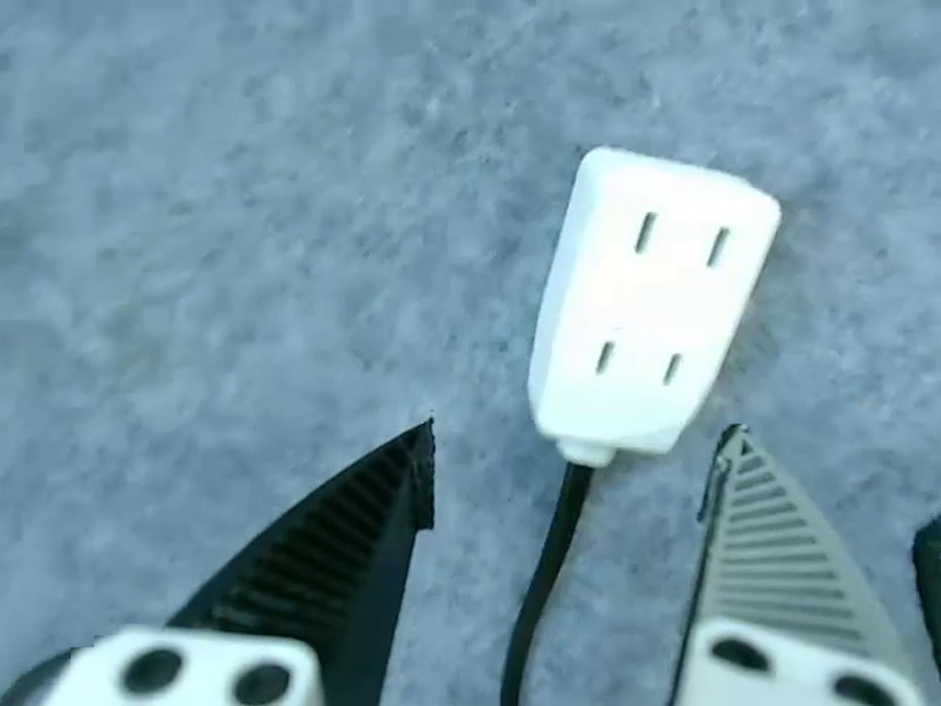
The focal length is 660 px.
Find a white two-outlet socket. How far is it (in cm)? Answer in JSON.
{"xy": [647, 302], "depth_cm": 11.2}
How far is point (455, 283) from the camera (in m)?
0.128
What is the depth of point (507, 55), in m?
0.113
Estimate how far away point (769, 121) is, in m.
0.117
